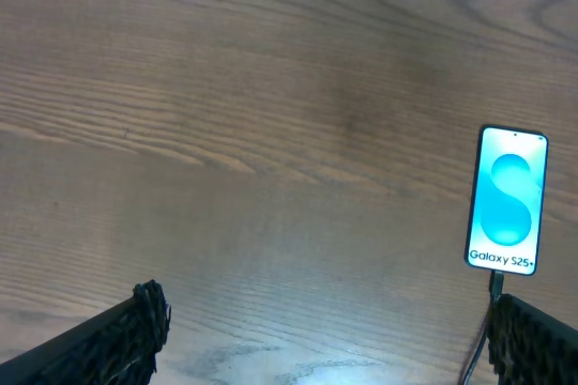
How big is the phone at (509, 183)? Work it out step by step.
True size ≈ 15.6 cm
Endpoints: (499, 269), (516, 129)
Size in pixels = √((516 - 499)² + (269 - 129)²) = 141 px
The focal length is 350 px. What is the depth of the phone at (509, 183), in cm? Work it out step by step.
Distance from the camera = focal length · true size / size in pixels = 350 · 15.6 / 141 = 38.7 cm
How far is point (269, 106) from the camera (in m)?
0.402
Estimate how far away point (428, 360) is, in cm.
36.7
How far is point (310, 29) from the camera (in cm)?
41.3
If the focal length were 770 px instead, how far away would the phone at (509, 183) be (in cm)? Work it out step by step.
Distance from the camera = focal length · true size / size in pixels = 770 · 15.6 / 141 = 85.2 cm
